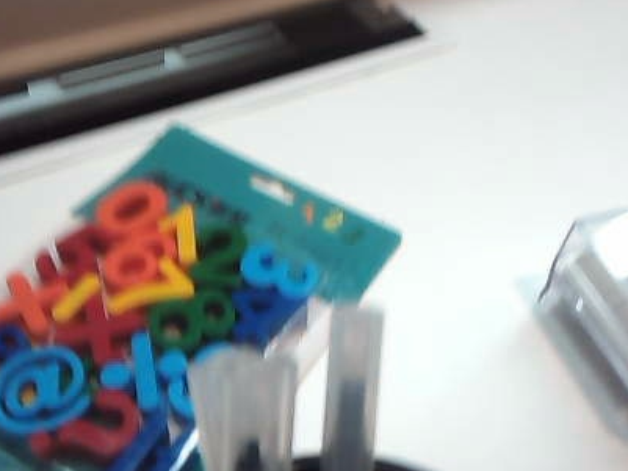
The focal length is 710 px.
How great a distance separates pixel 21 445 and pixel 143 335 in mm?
54

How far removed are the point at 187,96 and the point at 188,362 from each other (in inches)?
6.79

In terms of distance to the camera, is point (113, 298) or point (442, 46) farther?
point (442, 46)

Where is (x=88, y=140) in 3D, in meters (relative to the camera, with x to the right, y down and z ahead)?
(-0.110, -0.047, 0.346)

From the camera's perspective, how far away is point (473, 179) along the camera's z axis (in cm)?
34.8

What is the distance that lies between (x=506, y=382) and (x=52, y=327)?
171 millimetres

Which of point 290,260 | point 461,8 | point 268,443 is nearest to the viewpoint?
point 268,443

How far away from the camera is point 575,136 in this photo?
0.376m

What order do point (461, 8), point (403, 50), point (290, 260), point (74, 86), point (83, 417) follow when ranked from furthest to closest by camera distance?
1. point (461, 8)
2. point (403, 50)
3. point (74, 86)
4. point (290, 260)
5. point (83, 417)

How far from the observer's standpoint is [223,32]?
1.389ft

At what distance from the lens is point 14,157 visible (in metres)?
0.335

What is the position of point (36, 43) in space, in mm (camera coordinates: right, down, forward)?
(-153, -106, 394)

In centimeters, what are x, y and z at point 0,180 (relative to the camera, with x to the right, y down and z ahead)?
(-14.3, -2.5, 32.3)

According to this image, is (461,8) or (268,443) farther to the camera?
(461,8)

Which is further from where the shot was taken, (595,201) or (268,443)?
(595,201)

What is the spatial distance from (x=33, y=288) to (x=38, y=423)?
0.059 metres

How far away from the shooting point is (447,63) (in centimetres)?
41.4

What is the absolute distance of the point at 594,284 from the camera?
0.871ft

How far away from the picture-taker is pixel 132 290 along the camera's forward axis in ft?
0.884

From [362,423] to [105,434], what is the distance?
5.26 inches

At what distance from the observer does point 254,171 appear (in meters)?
0.337

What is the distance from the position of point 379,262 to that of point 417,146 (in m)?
0.084

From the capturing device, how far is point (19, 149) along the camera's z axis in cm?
33.9
